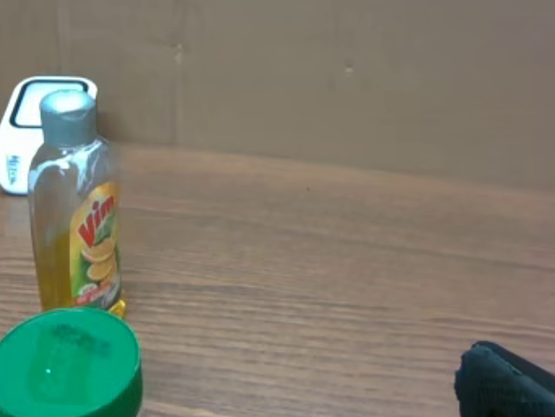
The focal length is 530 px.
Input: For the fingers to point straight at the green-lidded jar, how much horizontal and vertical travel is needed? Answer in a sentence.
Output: Aligning the claw with the green-lidded jar in the gripper frame takes 6.0 centimetres to the left and 9.6 centimetres down.
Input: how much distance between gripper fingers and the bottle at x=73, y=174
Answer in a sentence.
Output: The distance from the fingertips to the bottle at x=73, y=174 is 22.1 centimetres.
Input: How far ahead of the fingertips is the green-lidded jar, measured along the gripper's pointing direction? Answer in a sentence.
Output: The forward offset of the green-lidded jar from the gripper's fingertips along the tool axis is 8.8 centimetres.
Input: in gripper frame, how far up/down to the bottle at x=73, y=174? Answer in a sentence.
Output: The TCP, moving up or down in the end effector's frame to center on the bottle at x=73, y=174, needs to go 5.4 centimetres down.
